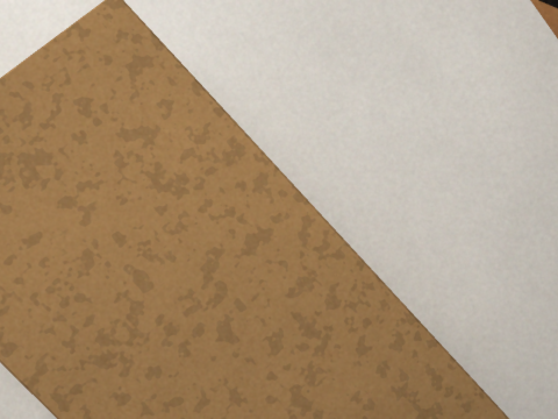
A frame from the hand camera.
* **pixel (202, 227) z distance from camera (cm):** 14.2
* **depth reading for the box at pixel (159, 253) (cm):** 13.9
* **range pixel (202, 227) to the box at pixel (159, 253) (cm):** 1.4
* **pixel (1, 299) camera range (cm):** 13.2
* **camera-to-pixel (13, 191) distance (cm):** 13.5
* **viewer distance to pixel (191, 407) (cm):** 13.7
